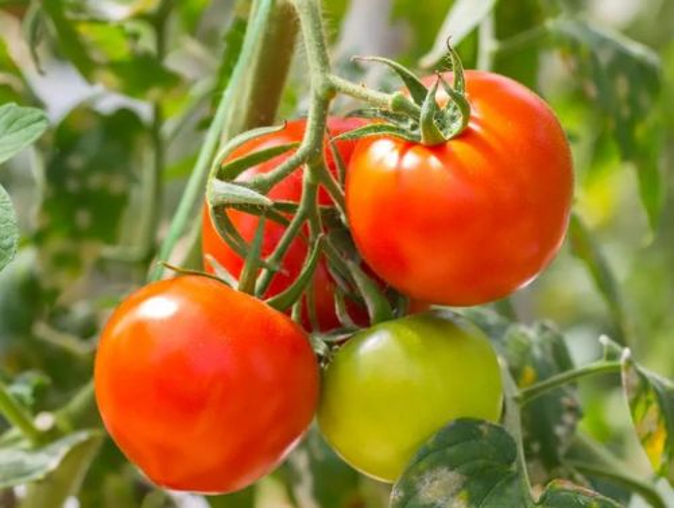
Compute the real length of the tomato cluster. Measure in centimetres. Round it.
I'd say 16cm.

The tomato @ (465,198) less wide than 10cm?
yes

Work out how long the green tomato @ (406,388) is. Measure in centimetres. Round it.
Maybe 6cm.

